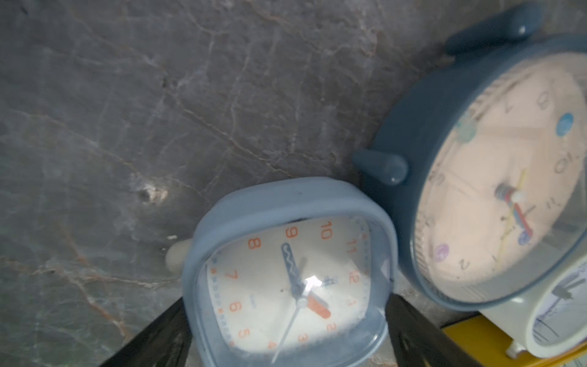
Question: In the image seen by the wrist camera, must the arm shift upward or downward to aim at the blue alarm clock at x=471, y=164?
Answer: up

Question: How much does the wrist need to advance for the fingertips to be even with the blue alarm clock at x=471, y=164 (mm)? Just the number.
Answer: 19

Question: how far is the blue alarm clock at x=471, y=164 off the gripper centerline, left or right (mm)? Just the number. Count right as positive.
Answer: 76

